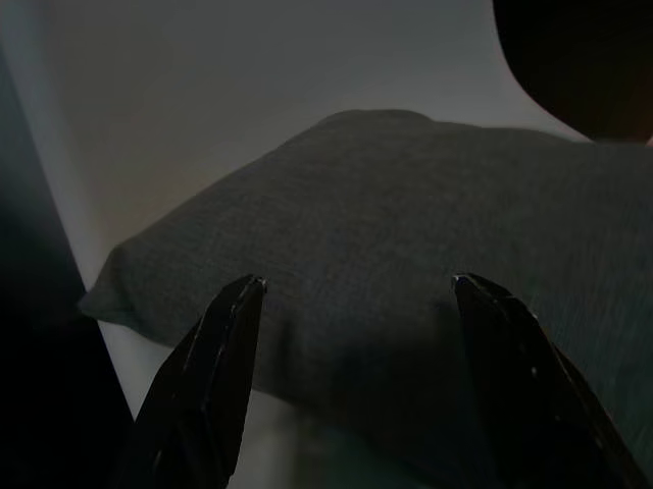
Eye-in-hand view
Input: camera to the spot at [332, 345] distance pls
A rough figure will do. Say it as you would aloud.
Output: fifteen centimetres
Input: How far off is the spot at [560, 201] from the spot at [604, 323]? A rough figure will do. Say it as you would aloud.
Output: six centimetres
Input: Distance to the spot at [294, 182] exceeds distance to the spot at [617, 228] by how much? A rough figure will do. Say it as you would aloud.
Output: five centimetres
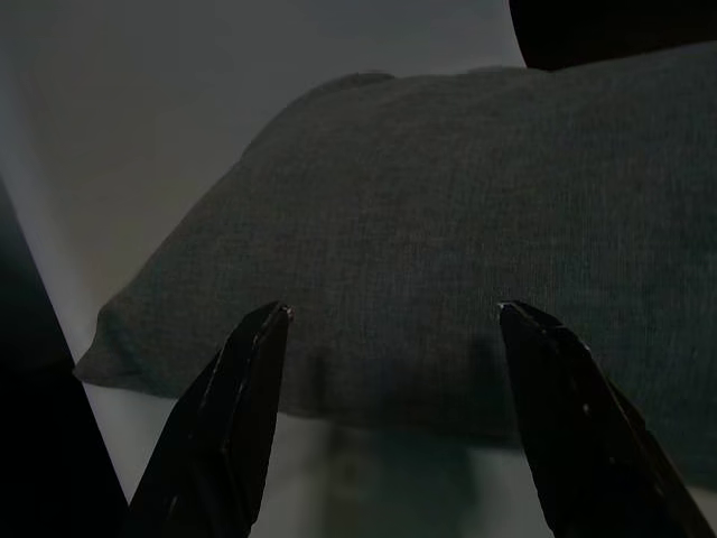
Input: camera to the spot at [401, 132] distance pls
A rough figure will do. Say it as you would aloud.
Output: twenty centimetres
Input: How far off is the spot at [123, 383] from the spot at [401, 132]? A rough figure will do. Say it as you would aloud.
Output: seventeen centimetres
Input: Distance to the spot at [44, 101] exceeds distance to the spot at [316, 395] by how much? A rough figure will do. Say it as you would aloud.
Output: three centimetres
